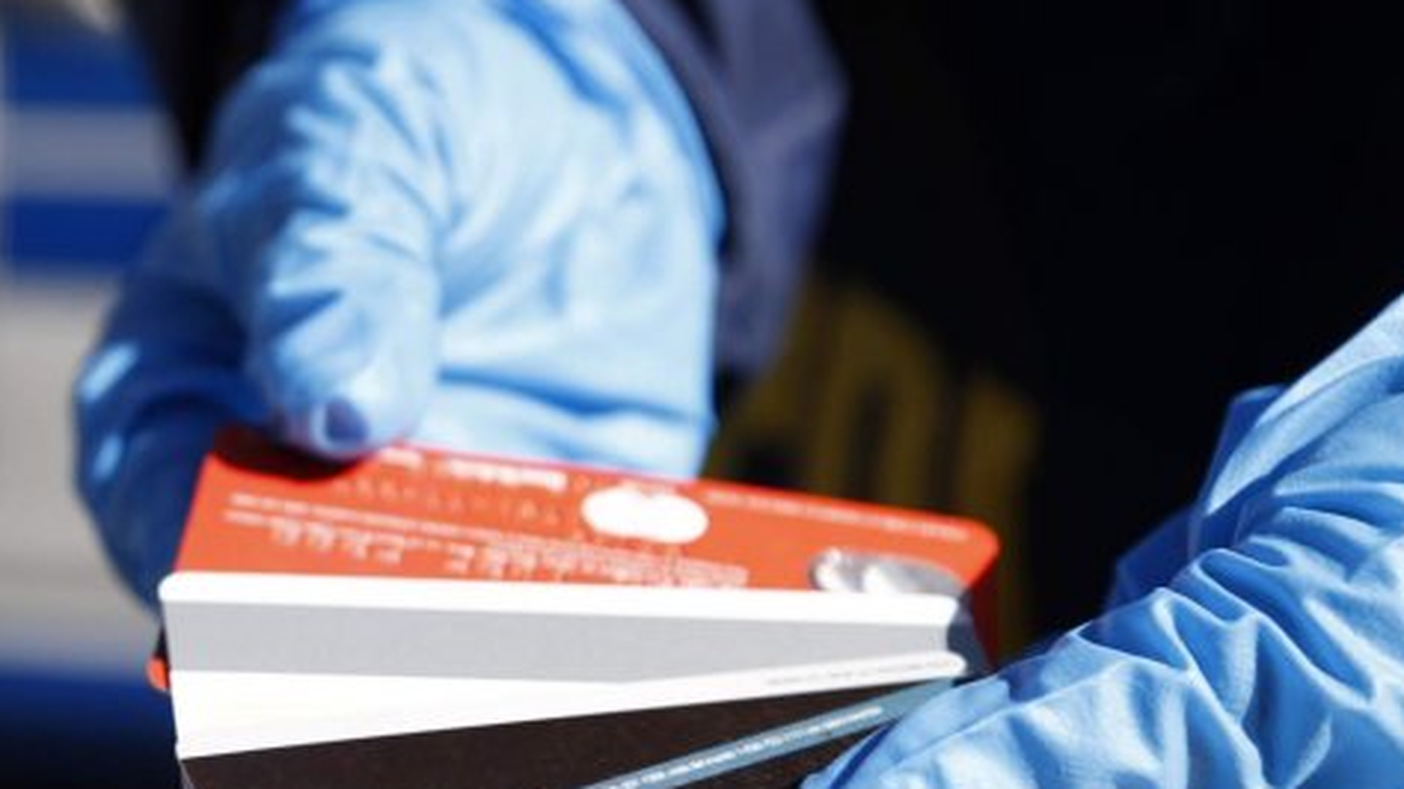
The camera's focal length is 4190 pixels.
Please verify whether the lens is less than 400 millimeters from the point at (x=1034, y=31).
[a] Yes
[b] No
[b] No
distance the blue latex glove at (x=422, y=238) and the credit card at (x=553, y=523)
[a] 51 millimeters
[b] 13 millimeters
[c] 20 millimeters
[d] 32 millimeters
[a] 51 millimeters
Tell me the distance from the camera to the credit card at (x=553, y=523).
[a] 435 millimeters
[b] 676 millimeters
[a] 435 millimeters
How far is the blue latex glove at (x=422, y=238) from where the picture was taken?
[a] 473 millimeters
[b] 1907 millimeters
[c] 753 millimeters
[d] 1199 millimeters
[a] 473 millimeters
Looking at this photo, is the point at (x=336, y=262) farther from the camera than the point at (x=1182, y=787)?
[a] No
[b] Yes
[b] Yes
